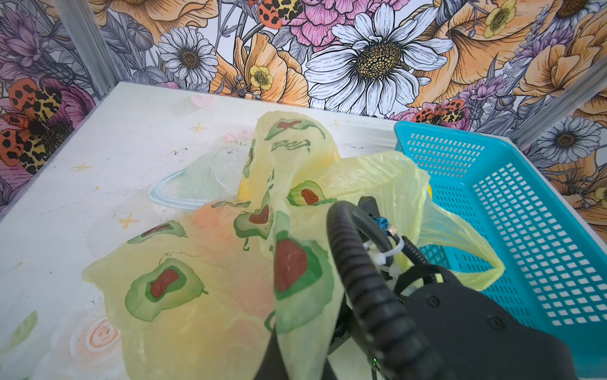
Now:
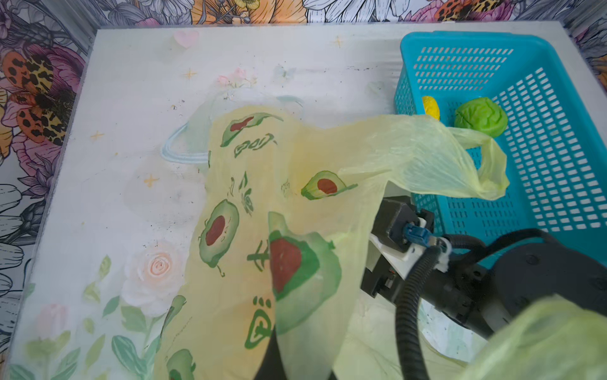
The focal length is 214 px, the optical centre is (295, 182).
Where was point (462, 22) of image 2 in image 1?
[436, 125]
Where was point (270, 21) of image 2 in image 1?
[278, 101]
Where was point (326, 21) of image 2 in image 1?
[325, 109]
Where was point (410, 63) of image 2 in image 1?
[403, 143]
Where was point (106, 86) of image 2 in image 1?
[110, 125]
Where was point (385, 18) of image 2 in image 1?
[373, 114]
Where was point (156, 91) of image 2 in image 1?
[160, 137]
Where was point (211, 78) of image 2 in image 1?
[218, 134]
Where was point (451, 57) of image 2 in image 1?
[435, 145]
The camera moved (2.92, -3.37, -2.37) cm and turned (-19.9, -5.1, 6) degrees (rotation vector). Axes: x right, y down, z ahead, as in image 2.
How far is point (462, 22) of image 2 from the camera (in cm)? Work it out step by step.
Match in image 1: (436, 125)
Lens distortion: small, but non-square pixels can throw off triangulation
Depth by eye ≈ 54.5 cm
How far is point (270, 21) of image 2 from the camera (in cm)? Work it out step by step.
Match in image 1: (278, 101)
Lens distortion: small, but non-square pixels can throw off triangulation
Depth by eye ≈ 51.2 cm
